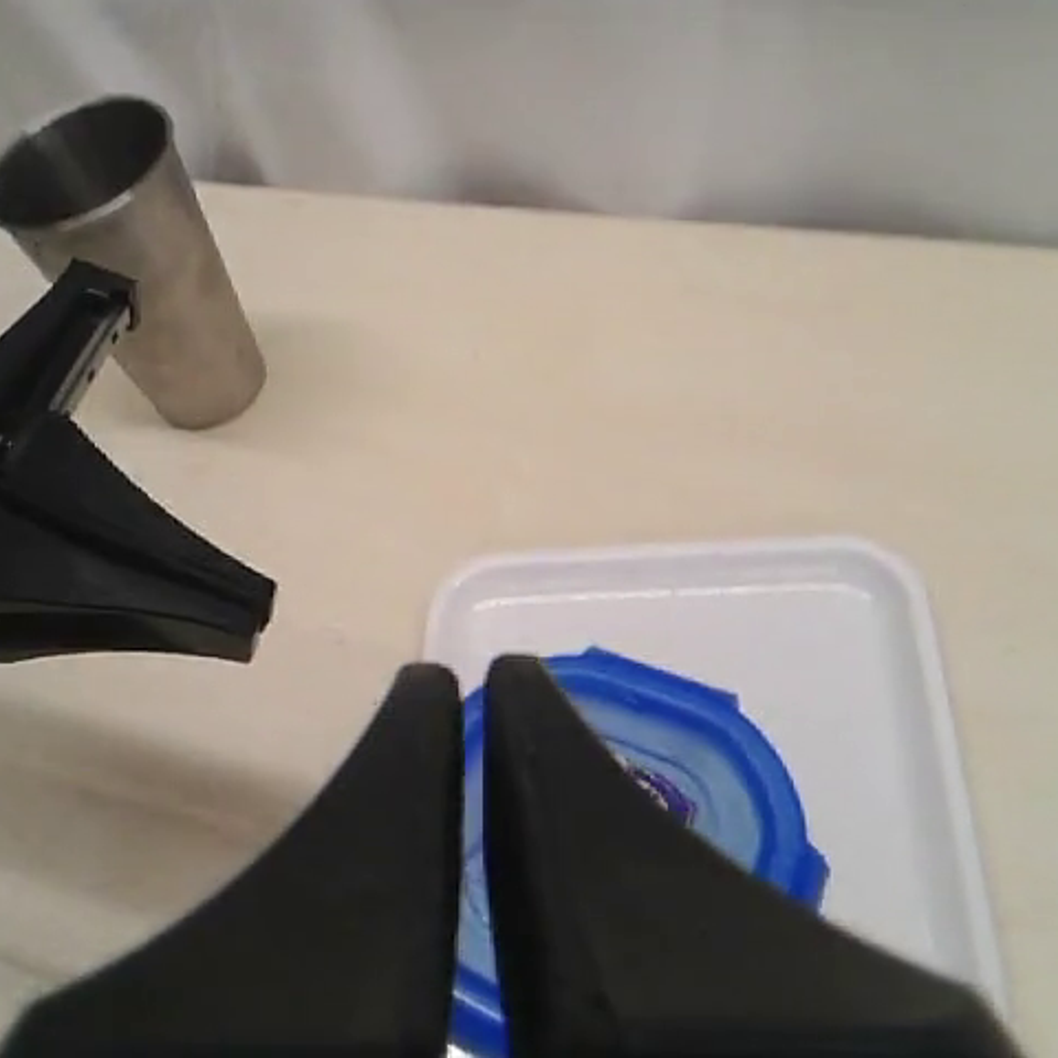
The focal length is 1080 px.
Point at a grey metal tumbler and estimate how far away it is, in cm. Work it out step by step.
Pixel: (133, 252)
Opposite edges: (57, 114), (180, 426)
Size in the image = sqrt((180 - 57)**2 + (426 - 114)**2) = 335 px
Physical size ~ 16.2 cm
Distance = focal length * physical size / size in the image = 1080 * 16.2 / 335 = 52.2 cm
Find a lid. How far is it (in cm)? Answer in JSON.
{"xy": [706, 772], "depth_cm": 22.9}
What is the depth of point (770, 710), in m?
0.42
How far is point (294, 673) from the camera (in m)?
0.48
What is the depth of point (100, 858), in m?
0.45
